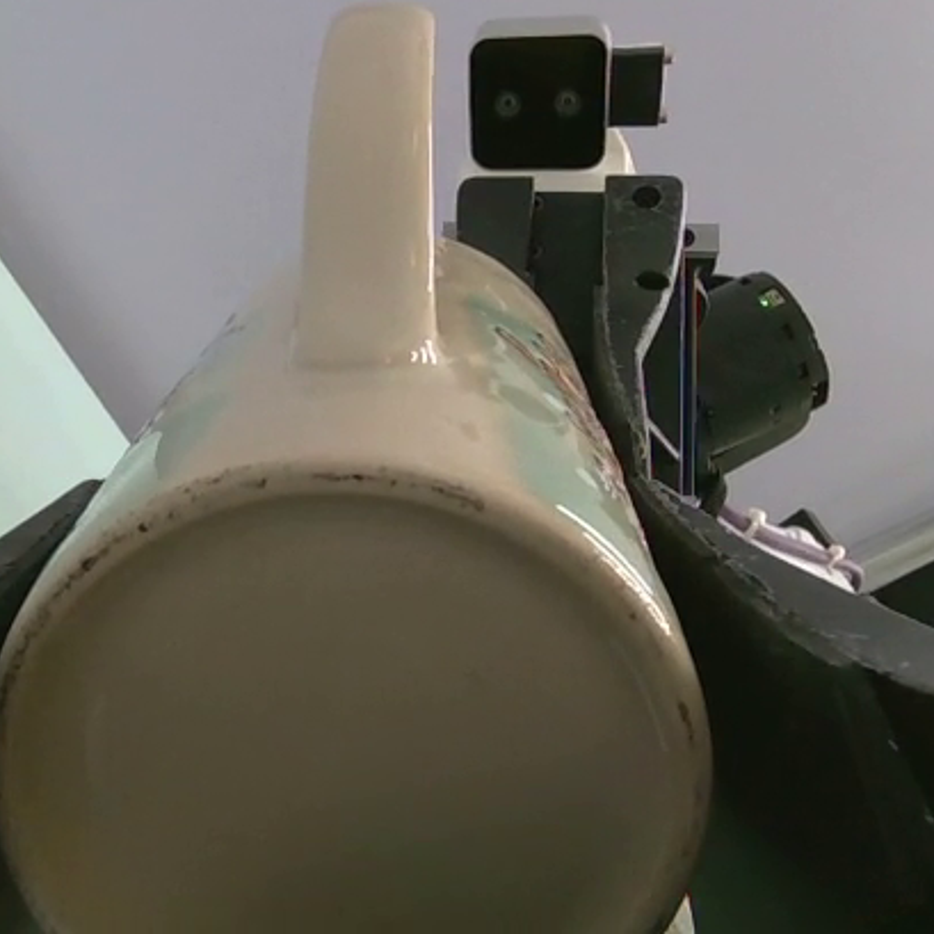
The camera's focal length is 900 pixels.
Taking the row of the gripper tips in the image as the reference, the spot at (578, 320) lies above it.
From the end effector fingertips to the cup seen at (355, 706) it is 64 mm.
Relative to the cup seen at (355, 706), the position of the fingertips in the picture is higher.
